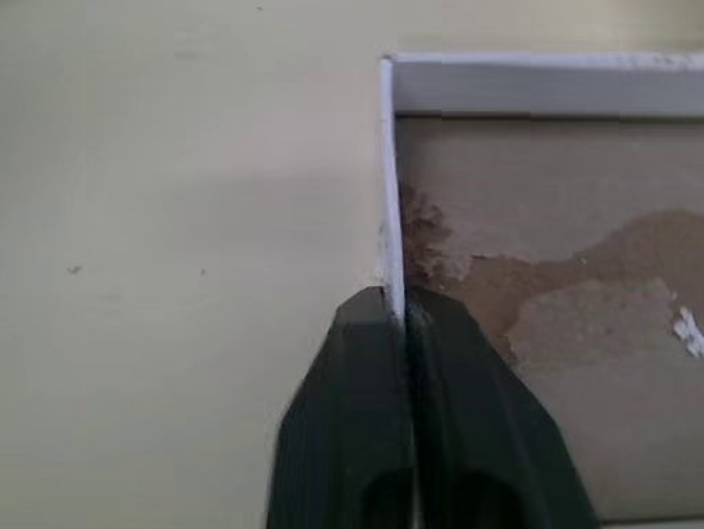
**depth from camera for the surface at x=485, y=271
Give it in cm.**
approx. 10.9 cm

**How far is the surface at x=596, y=289 from me, looking through this camera? Give it in cm.**
approx. 11.0 cm

**i need the depth for the surface at x=285, y=451
Give it in cm.**
approx. 6.3 cm

**Is the surface at x=522, y=90 more in the foreground than the surface at x=168, y=68?**
yes

